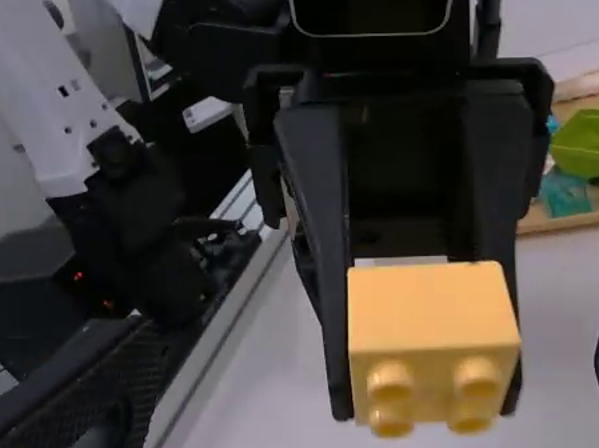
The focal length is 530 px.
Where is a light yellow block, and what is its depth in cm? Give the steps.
Position in the image: (434, 343)
Edges: (348, 353), (519, 345)
Size in pixels = √((519 - 348)² + (353 - 345)²) = 171 px
Real size ≈ 3.1 cm
Distance from the camera = focal length × real size / size in pixels = 530 × 3.1 / 171 = 9.6 cm
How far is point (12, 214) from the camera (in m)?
1.95
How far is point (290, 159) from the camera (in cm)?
14.2
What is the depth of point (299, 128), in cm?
14.8
